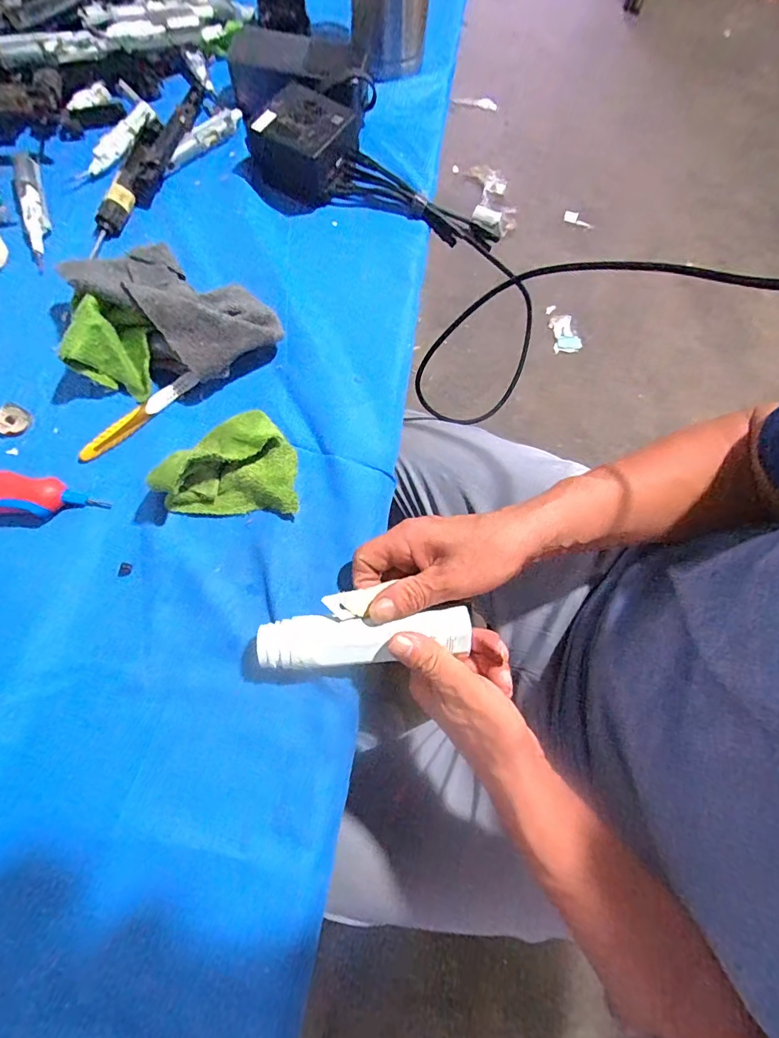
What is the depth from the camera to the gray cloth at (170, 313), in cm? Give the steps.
Edges: (75, 260), (224, 377)
Actual span parallel to the image plane ≈ 15.6 cm
Span in the image = sqrt((224 - 75)^2 + (377 - 260)^2) = 189 px
Focal length ≈ 460 px
Distance = focal length * actual span / span in the image = 460 * 15.6 / 189 = 38.0 cm
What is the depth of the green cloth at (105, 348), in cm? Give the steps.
Edges: (59, 342), (152, 385)
Actual span parallel to the image plane ≈ 8.1 cm
Span in the image = sqrt((152 - 59)^2 + (385 - 342)^2) = 102 px
Distance = focal length * actual span / span in the image = 460 * 8.1 / 102 = 36.5 cm
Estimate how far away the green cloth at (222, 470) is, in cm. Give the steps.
Edges: (147, 476), (296, 476)
Actual span parallel to the image plane ≈ 11.2 cm
Span in the image = 296 - 147 = 149 px
Distance = focal length * actual span / span in the image = 460 * 11.2 / 149 = 34.6 cm
